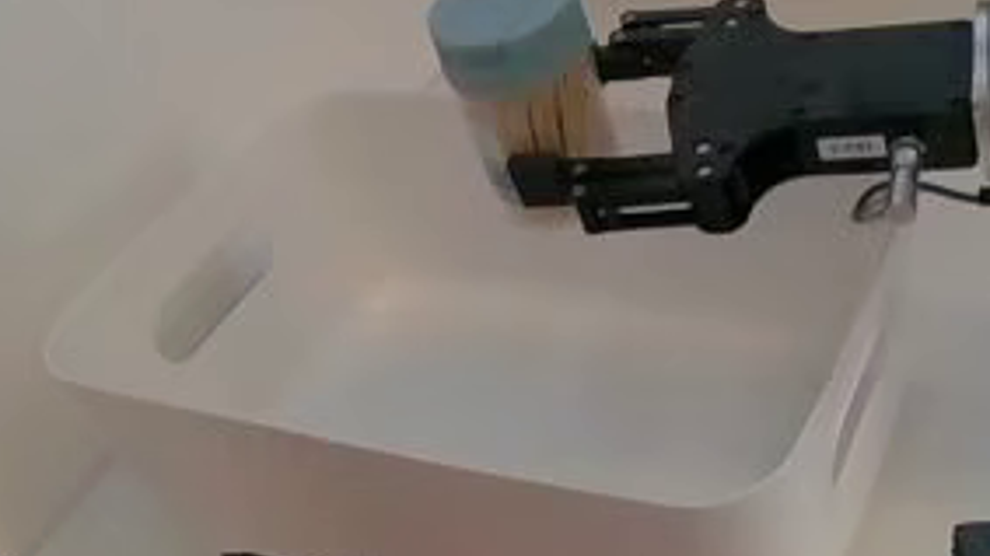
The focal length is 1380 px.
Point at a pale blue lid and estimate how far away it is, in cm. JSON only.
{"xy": [512, 26], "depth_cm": 43.9}
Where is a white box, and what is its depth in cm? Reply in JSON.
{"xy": [596, 445], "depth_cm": 58.4}
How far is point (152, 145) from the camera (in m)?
0.654
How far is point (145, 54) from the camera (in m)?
0.647
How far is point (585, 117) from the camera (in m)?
0.463
